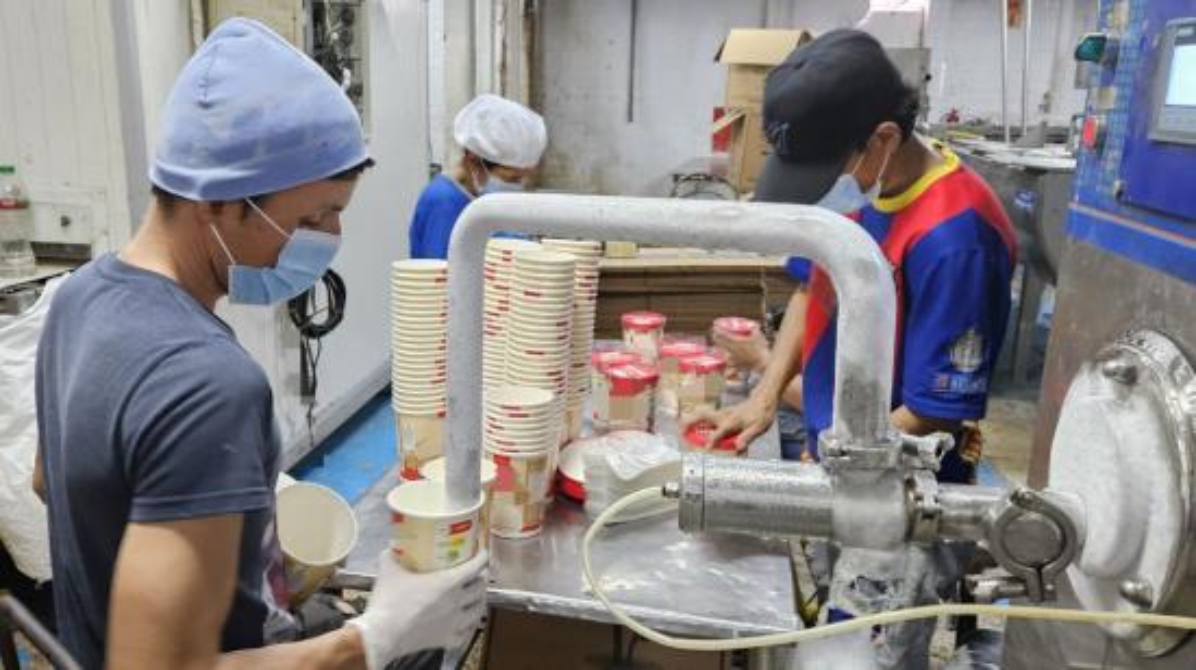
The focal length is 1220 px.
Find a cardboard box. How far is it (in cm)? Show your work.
Pixel: (749, 94)
Opposite edges: (736, 188), (760, 31)
Size in pixels = √((760 − 736)² + (188 − 31)²) = 159 px
Physical size ≈ 51.5 cm
Depth = focal length × physical size / size in pixels = 1220 × 51.5 / 159 = 395.2 cm
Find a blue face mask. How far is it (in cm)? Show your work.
Pixel: (285, 270)
Opposite edges: (229, 288), (340, 242)
Size in pixels = √((340 − 229)² + (288 − 242)²) = 120 px
Physical size ≈ 12.5 cm
Depth = focal length × physical size / size in pixels = 1220 × 12.5 / 120 = 127.1 cm
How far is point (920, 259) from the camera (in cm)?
146.6
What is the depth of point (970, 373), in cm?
145.5
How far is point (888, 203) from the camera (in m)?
1.55
